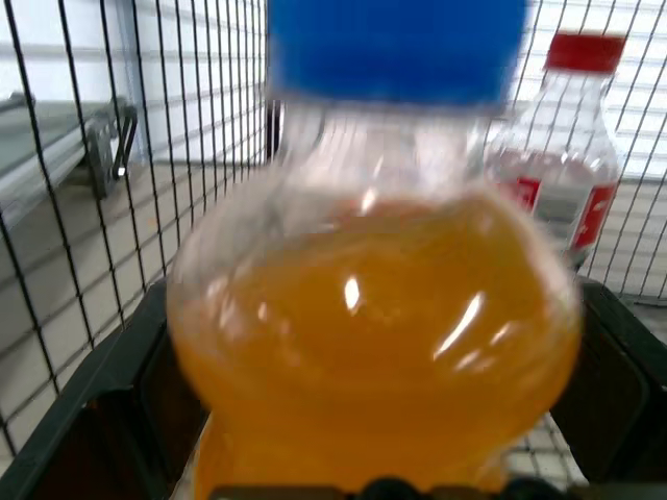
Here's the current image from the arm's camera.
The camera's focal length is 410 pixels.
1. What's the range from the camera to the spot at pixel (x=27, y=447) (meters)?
Around 0.056 m.
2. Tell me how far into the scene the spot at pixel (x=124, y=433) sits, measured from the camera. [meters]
0.062 m or so.
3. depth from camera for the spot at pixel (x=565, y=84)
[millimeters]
186 mm from the camera.
